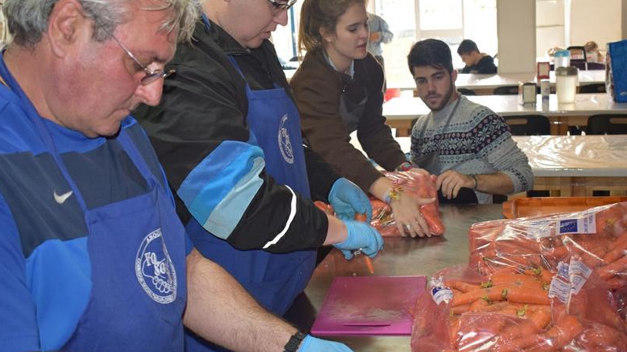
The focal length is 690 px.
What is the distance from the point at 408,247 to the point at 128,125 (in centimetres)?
110

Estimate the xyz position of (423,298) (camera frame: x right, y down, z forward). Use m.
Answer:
(0.25, 0.28, 1.57)

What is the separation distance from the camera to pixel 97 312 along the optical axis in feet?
3.67

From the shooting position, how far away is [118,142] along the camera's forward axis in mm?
1312

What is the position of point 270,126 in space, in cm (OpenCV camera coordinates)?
(-11, -13, 181)

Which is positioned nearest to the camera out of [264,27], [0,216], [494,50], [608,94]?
[0,216]

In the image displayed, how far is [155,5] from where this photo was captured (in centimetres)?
114

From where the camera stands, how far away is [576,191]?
3.57 meters

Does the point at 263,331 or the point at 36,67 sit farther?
the point at 263,331

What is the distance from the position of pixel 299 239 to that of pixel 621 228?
0.82 metres

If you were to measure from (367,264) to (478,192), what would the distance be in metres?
1.20

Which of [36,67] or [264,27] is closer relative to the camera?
[36,67]

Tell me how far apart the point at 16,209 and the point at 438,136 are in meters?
2.36

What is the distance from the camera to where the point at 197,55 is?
1.65m

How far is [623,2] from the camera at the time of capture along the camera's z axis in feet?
38.4

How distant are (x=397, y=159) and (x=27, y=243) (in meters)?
2.16

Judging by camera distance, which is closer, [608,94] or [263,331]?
[263,331]

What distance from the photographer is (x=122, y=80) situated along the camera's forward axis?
3.70 ft

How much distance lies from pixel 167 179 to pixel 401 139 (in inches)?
129

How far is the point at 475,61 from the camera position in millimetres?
8289

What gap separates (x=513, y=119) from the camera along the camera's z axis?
481cm

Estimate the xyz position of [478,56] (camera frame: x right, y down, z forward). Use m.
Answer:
(1.96, -1.42, 8.23)

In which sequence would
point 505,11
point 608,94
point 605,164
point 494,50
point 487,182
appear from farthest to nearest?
point 494,50 > point 505,11 > point 608,94 > point 605,164 > point 487,182
